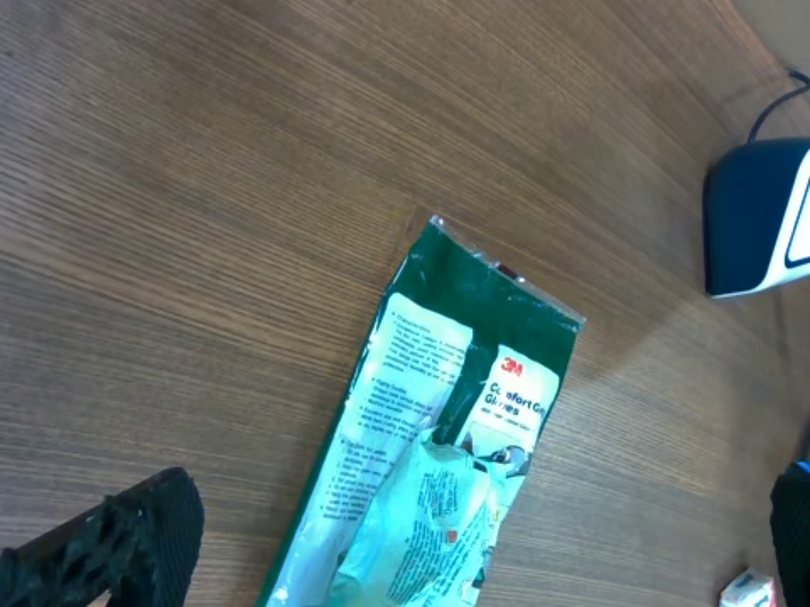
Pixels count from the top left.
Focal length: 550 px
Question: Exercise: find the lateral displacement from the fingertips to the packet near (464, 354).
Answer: 1.2 centimeters to the left

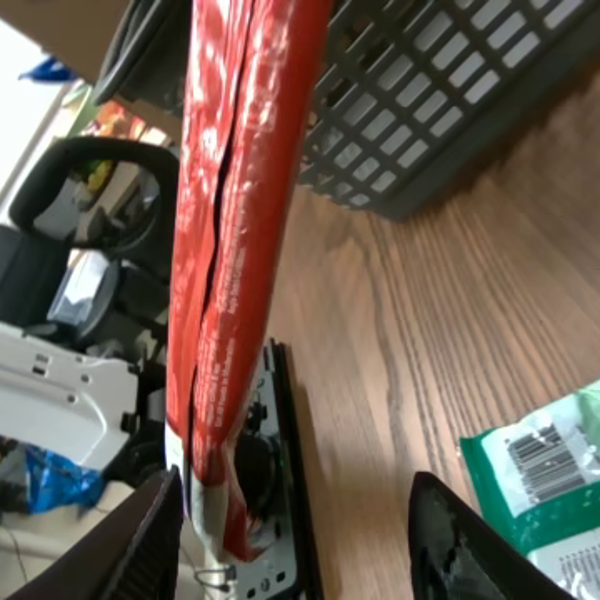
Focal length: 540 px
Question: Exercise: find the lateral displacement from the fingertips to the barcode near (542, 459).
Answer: 13.7 centimeters to the right

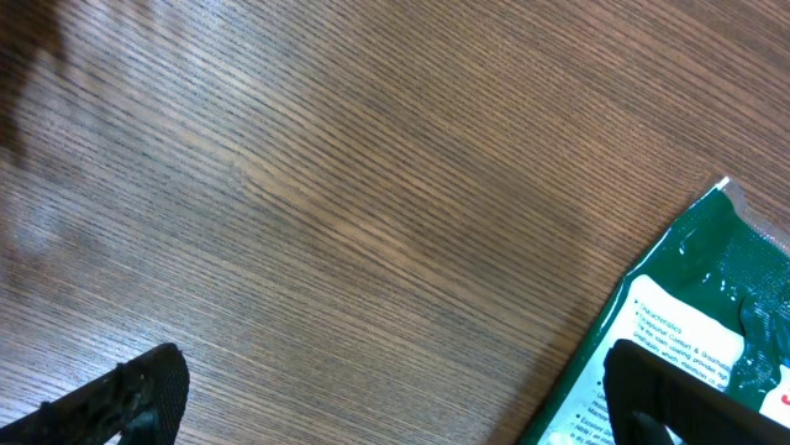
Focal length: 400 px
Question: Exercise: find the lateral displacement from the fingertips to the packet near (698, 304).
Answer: 12.9 centimeters to the right

